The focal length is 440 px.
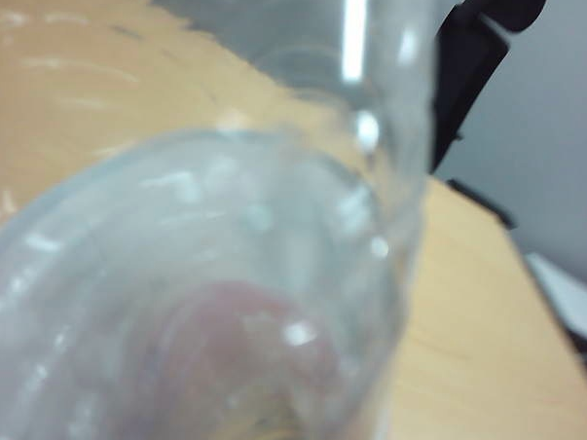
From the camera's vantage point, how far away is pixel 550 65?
1.585 m

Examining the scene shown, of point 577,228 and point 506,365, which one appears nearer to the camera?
point 506,365

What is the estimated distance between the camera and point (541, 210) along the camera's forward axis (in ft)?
6.124

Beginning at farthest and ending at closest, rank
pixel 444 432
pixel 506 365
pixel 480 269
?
pixel 480 269 → pixel 506 365 → pixel 444 432

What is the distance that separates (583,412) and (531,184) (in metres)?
1.566

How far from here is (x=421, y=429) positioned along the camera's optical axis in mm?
308

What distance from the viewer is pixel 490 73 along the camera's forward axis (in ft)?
3.641

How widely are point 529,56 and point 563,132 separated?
13.29 inches

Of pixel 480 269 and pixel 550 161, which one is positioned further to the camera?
pixel 550 161

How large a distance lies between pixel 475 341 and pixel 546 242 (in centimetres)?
175.6

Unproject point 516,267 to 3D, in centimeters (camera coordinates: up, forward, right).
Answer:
(-7.2, 67.6, 34.1)

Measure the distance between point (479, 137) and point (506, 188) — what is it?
0.863 ft

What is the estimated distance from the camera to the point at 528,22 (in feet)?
3.773

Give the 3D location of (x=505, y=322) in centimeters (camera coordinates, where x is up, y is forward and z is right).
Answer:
(-11.8, 50.7, 24.4)

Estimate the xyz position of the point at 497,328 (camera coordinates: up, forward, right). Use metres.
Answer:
(-0.119, 0.485, 0.225)

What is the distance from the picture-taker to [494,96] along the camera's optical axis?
166.7cm

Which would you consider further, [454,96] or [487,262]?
[454,96]

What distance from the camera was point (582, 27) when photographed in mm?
1497

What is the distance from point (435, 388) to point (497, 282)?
292 mm

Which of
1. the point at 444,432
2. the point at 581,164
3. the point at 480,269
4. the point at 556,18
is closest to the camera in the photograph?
the point at 444,432

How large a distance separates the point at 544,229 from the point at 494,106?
0.608m

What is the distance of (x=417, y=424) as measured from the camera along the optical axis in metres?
0.309

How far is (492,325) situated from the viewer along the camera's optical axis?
19.06 inches
